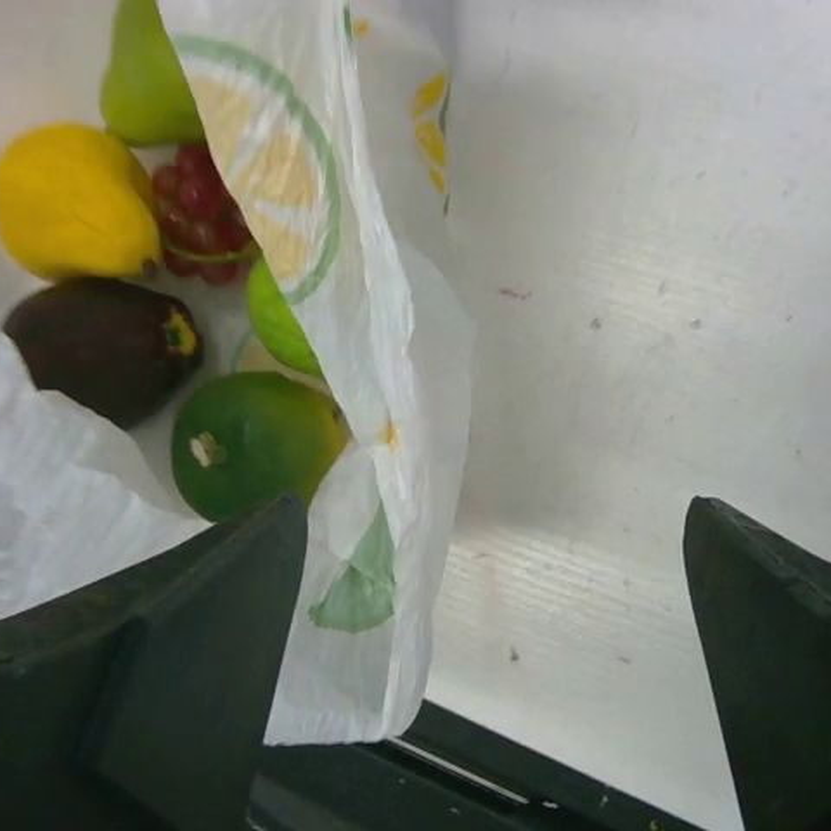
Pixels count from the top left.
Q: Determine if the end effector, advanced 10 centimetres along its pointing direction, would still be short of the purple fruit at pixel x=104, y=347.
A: Yes
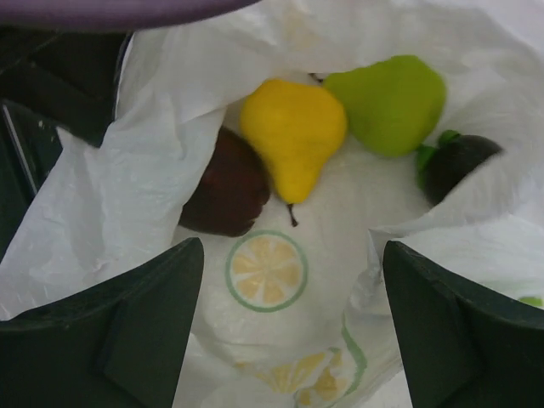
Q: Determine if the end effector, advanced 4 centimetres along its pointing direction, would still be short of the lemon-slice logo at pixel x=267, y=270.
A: Yes
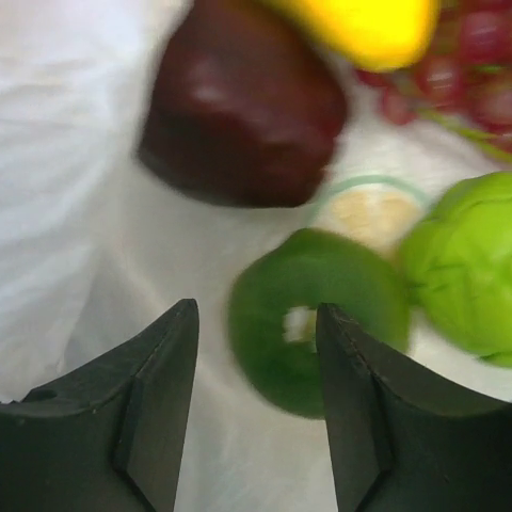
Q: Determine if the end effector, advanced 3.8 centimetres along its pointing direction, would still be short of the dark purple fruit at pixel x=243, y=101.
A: Yes
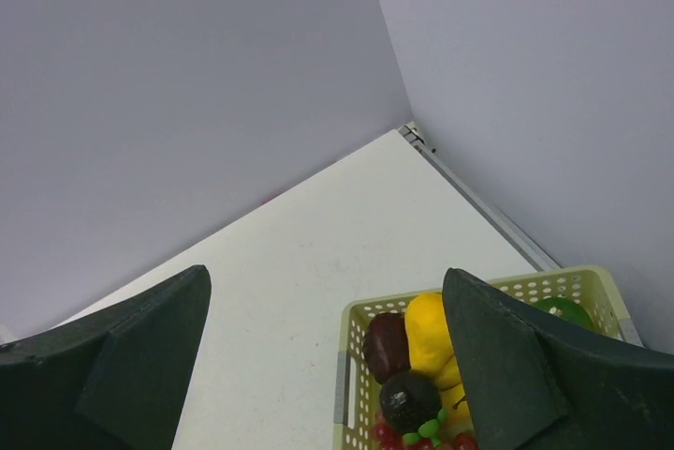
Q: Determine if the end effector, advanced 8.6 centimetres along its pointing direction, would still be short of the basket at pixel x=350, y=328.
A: Yes
